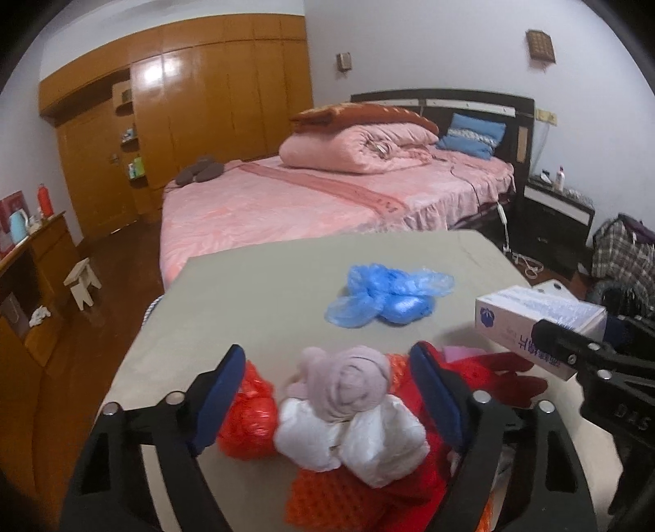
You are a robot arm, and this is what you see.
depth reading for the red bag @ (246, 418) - 5.8 inches
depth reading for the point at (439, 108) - 60.5 inches
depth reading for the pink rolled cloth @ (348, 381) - 4.5 inches
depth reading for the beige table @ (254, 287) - 13.2 inches
